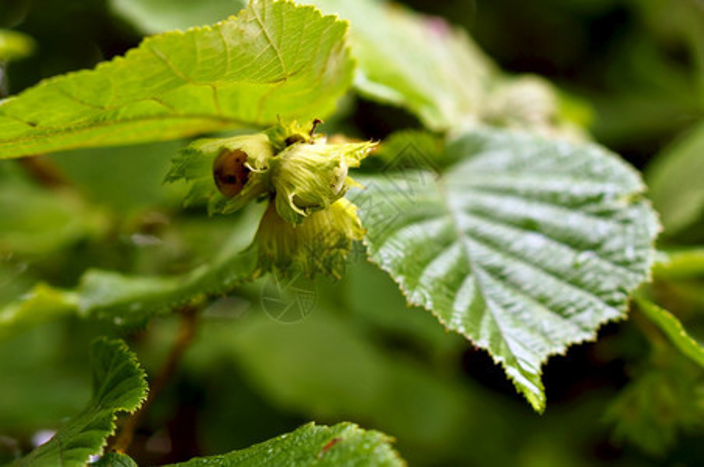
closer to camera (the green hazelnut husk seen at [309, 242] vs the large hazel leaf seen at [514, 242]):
green hazelnut husk
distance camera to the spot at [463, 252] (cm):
31.6
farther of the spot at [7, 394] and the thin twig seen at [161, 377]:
spot at [7, 394]
